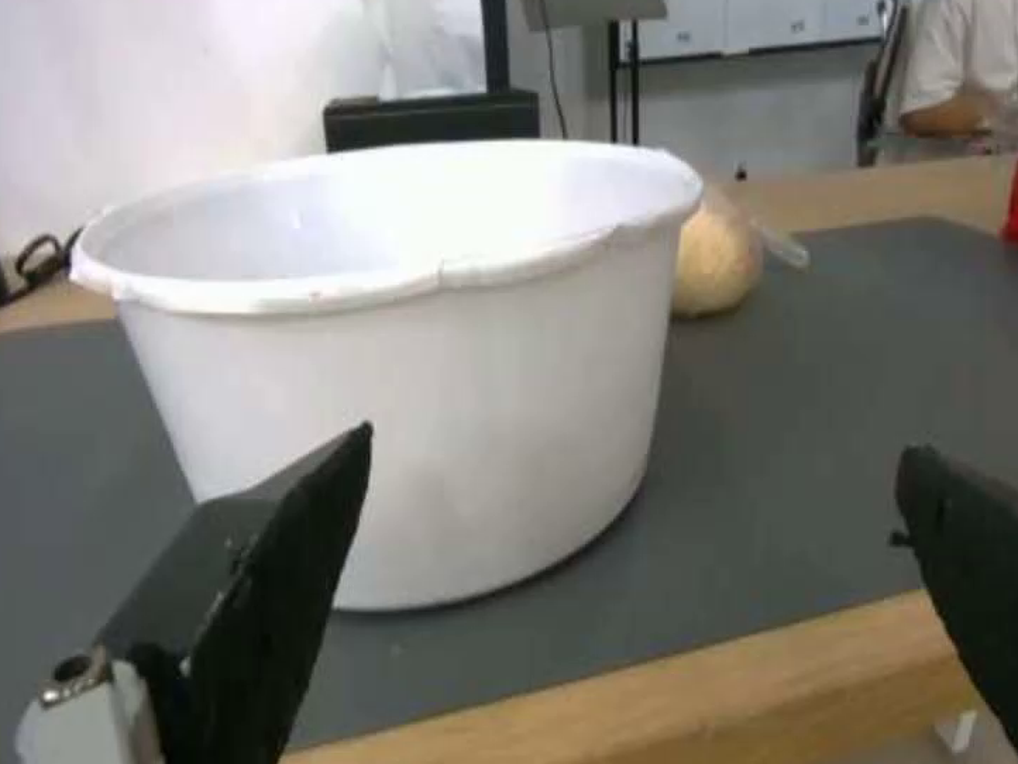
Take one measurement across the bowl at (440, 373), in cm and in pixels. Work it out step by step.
Actual span ≈ 17.5 cm
Edges: (156, 406), (665, 347)
Span in pixels = sqrt((665 - 156)^2 + (406 - 347)^2) = 512 px
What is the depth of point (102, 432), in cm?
35.4
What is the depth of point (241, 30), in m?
0.676
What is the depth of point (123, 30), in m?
0.653
